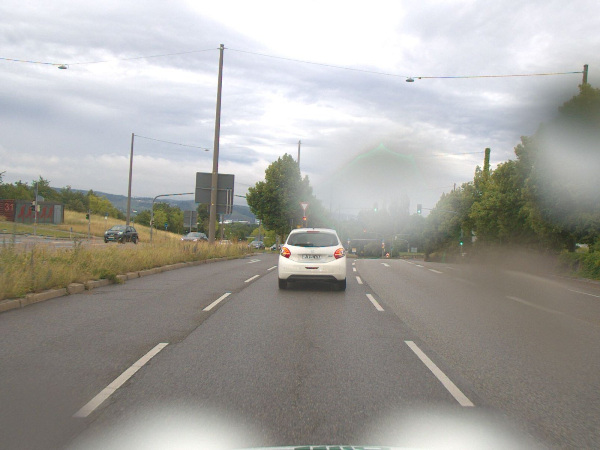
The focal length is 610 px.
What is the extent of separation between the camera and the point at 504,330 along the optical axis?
895cm

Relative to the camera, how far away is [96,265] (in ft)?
52.2

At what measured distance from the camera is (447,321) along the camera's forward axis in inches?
390

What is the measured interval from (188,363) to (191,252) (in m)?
18.2

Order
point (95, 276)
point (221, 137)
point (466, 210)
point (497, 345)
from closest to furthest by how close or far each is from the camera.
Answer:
point (497, 345) < point (95, 276) < point (221, 137) < point (466, 210)

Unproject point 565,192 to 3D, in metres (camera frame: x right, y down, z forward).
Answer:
(13.58, -1.56, 30.71)

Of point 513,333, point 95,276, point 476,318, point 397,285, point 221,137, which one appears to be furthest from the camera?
point 221,137

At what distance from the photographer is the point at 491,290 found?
1556cm

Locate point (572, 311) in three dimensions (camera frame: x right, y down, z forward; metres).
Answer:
(5.28, 1.59, 11.64)

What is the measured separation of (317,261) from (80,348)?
738cm

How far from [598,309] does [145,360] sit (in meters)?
9.43

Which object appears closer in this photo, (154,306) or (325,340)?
(325,340)

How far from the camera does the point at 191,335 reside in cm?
819

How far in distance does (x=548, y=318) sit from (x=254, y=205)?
54513mm

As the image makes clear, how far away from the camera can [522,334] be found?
8.71 m

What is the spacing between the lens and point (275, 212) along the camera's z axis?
64.5m

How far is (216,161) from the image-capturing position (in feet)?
120

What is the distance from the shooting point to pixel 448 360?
6859mm

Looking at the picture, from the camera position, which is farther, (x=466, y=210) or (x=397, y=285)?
(x=466, y=210)

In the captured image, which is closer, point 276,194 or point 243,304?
point 243,304

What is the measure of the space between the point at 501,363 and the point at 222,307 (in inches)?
219

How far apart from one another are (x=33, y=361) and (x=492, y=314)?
7.54 meters

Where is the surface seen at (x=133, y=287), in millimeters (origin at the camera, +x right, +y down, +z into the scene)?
(-3934, 1405, 14420)
